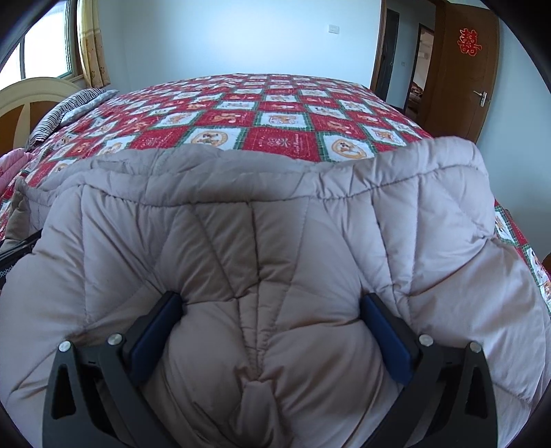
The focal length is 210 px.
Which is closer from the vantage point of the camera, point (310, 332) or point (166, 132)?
point (310, 332)

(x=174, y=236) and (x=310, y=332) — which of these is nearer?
(x=310, y=332)

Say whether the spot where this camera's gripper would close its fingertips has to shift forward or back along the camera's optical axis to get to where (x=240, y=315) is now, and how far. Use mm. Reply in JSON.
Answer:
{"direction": "back", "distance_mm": 28}

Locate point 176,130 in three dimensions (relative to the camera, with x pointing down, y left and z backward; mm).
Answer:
(-166, 147, -282)

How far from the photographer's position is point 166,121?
31.6 centimetres

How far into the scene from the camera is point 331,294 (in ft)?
0.332

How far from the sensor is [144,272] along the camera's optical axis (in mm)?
118

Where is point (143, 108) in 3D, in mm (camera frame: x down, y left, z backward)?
(-377, 372, -459)

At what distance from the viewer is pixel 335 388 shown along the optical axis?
0.068 meters

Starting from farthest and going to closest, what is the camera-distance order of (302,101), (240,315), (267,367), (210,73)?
(210,73)
(302,101)
(240,315)
(267,367)

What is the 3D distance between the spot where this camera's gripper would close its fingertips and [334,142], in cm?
23.5

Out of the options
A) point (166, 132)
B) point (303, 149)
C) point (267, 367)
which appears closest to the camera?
point (267, 367)

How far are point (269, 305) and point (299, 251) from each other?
33 millimetres

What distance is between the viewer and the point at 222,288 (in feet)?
0.359

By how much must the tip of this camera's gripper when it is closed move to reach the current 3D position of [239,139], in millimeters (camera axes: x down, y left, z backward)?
(-165, 42, -132)

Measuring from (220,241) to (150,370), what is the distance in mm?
78

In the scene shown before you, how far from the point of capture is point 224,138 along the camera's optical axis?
0.261 metres

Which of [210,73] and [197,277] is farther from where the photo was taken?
[210,73]

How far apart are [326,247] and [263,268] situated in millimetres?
36

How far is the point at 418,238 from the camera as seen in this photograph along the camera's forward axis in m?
0.107

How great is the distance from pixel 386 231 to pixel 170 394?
0.475 ft

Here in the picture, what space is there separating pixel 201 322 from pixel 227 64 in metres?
2.115

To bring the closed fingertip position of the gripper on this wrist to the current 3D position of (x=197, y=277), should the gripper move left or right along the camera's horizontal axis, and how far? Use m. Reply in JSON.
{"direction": "left", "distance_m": 0.041}

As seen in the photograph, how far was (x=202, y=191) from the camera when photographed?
123 mm

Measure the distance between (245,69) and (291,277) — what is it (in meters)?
2.068

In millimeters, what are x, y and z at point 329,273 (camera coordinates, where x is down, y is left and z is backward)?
(20, -32, -106)

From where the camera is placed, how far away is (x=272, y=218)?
0.120m
